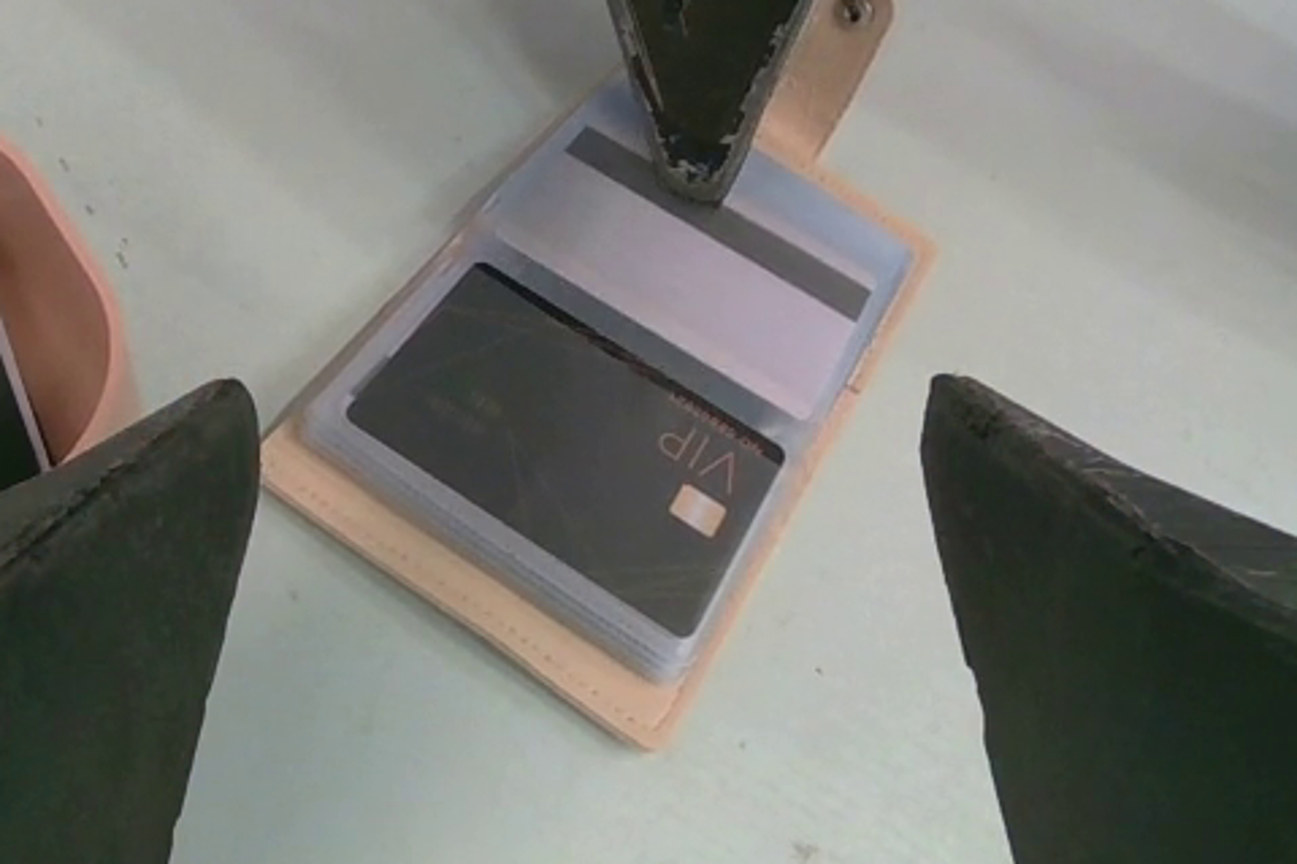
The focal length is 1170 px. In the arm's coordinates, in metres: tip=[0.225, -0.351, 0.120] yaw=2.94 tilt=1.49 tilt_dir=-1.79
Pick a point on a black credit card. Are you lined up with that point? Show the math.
Black credit card: at (607, 464)
Where the gripper would land if lowered straight down: (493, 644)
Error right in the picture ≈ 0.022 m
Error up in the picture ≈ 0.037 m
Picture right, in the arm's axes = (cos(yaw), sin(yaw)) = (cos(2.94), sin(2.94)) = (-0.980, 0.200)
Picture up, in the arm's axes = (-sin(yaw), cos(yaw)) = (-0.200, -0.980)
Move = error right · picture right + error up · picture up = 0.022 · (-0.980, 0.200) + 0.037 · (-0.200, -0.980) = (-0.029, -0.032) m
Target = tip + move = (0.225, -0.351) + (-0.029, -0.032) = (0.196, -0.383) m
Distance to move = √((-0.029)² + (-0.032)²) = 0.043 m
Lined up (within 0.02 m)? 0.043 ≥ 0.02, so no
